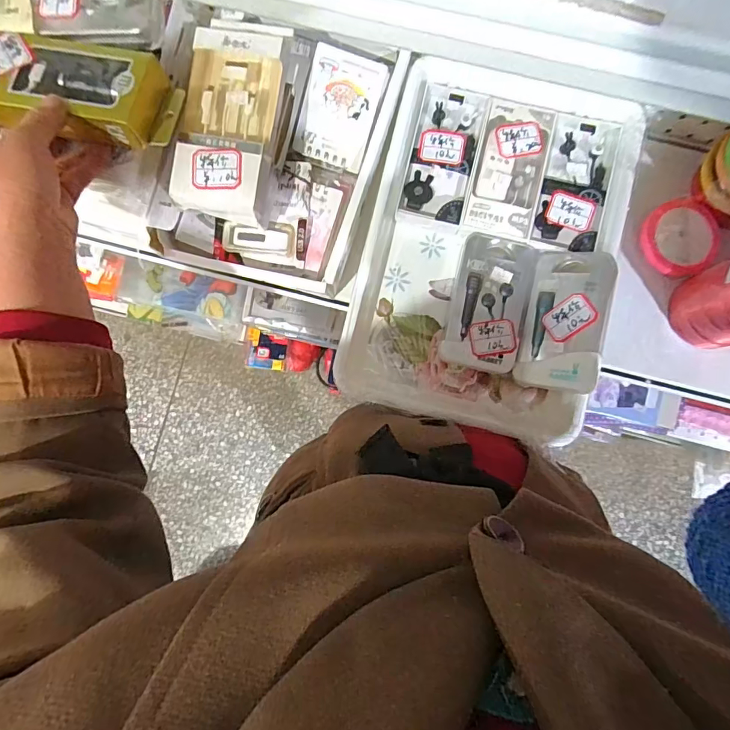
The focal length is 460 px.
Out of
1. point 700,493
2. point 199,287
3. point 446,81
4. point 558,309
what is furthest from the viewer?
point 700,493

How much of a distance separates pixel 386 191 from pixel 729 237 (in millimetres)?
382

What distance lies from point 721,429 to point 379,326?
28.36 inches

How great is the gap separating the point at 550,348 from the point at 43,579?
44.5cm

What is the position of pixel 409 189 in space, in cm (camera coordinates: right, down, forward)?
(4.9, -19.5, 50.9)

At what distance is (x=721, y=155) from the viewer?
47.0 centimetres

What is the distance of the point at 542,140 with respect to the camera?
19.56 inches

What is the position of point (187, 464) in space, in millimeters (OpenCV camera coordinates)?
(-527, 296, 1363)

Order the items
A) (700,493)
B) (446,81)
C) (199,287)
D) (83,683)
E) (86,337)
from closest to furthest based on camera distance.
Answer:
1. (83,683)
2. (86,337)
3. (446,81)
4. (199,287)
5. (700,493)

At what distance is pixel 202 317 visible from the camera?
0.829m

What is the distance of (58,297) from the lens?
337mm

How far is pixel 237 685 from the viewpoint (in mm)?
170

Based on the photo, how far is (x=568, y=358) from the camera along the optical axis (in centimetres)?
45.9

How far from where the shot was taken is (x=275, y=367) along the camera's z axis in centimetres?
119.3

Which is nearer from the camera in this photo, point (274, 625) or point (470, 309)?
point (274, 625)

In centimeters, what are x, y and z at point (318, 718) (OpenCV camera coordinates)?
(-1.6, 12.0, 15.5)

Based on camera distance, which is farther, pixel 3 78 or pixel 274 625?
pixel 3 78

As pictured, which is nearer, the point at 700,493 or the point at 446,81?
the point at 446,81

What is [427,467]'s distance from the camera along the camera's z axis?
32.5 centimetres

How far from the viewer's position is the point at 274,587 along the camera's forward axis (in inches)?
7.57

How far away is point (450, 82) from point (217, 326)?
0.530 metres

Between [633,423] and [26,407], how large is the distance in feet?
2.763

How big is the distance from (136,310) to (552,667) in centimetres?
87.9
